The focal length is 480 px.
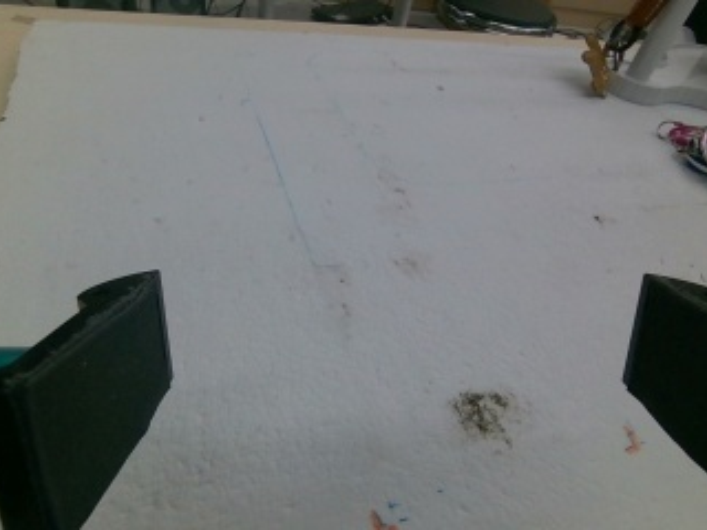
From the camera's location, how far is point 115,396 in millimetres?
71

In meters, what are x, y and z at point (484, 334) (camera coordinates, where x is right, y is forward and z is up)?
(0.054, 0.198, -0.029)

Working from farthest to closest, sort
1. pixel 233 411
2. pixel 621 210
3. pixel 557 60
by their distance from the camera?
pixel 557 60
pixel 621 210
pixel 233 411

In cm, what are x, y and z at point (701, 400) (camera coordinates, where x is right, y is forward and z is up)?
(5.6, 7.7, -2.2)

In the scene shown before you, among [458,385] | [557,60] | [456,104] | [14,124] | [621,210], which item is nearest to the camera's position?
[458,385]

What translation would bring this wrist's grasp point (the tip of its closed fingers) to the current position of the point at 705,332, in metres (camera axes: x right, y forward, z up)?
(0.048, -0.037, -0.003)

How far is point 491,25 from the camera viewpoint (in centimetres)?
116.3

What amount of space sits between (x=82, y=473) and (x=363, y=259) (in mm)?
162

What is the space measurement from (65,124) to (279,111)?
11.7cm

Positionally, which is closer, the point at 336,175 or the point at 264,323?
the point at 264,323

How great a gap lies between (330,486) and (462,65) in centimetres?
36.1

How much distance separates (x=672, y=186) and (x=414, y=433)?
26.7cm

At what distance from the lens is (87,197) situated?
8.43 inches

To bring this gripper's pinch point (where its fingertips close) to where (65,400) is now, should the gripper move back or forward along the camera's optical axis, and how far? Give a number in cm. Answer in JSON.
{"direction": "back", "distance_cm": 5.5}

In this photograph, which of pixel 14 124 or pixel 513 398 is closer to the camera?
pixel 513 398

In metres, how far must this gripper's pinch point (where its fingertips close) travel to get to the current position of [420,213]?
0.14

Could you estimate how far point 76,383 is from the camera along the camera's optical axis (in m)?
0.06

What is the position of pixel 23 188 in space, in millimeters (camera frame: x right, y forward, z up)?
(-147, 211, 34)

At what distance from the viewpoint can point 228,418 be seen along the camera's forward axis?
6.07 inches

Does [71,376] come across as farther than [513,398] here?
No

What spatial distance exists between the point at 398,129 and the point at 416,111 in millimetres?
30

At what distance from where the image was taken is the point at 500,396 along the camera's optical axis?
17.8 cm

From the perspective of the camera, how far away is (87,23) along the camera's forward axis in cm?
33.9

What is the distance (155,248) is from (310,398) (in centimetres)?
9.4

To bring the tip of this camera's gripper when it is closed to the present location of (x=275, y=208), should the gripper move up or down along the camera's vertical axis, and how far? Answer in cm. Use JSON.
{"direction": "up", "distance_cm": 3.5}

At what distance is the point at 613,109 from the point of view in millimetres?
389

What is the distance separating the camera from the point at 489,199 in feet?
0.87
